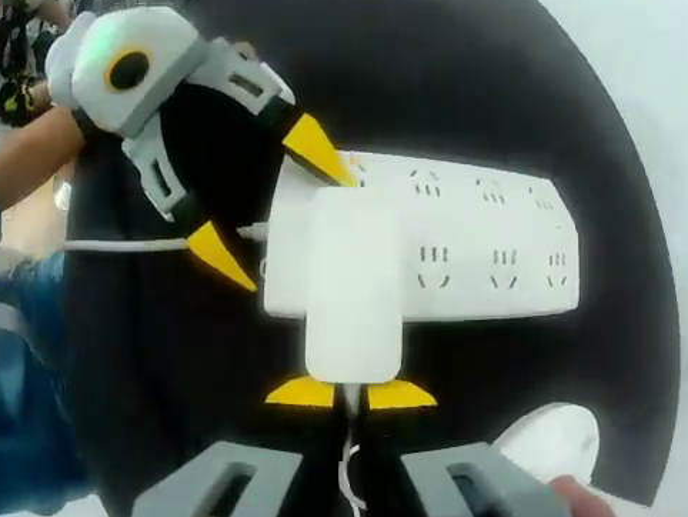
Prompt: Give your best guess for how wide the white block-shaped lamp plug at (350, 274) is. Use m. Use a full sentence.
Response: To fit around the white block-shaped lamp plug at (350, 274), the fingers should spread 0.032 meters.

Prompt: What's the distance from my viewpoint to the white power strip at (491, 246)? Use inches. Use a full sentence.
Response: The white power strip at (491, 246) has a depth from the camera of 6.4 inches.

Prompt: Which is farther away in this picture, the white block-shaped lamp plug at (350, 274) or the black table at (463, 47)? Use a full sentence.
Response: Of the white block-shaped lamp plug at (350, 274) and the black table at (463, 47), the more remote from the camera is the black table.

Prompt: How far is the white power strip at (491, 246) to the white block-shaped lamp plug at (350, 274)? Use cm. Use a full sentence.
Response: The white power strip at (491, 246) and the white block-shaped lamp plug at (350, 274) sit about 10.6 centimeters from each other.

